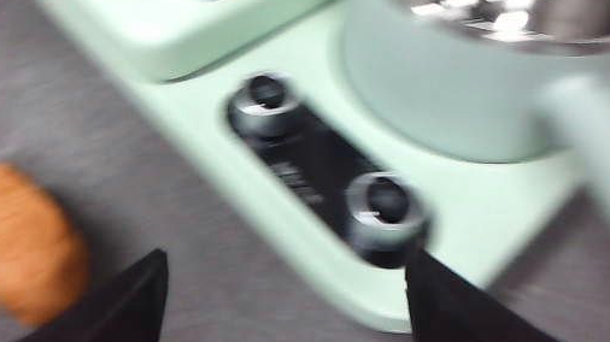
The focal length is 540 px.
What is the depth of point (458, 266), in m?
0.26
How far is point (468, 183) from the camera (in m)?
0.28
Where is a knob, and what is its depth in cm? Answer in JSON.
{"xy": [267, 112], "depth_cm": 28.0}
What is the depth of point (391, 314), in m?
0.24
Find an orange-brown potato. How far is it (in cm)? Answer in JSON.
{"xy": [9, 234], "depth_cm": 26.4}
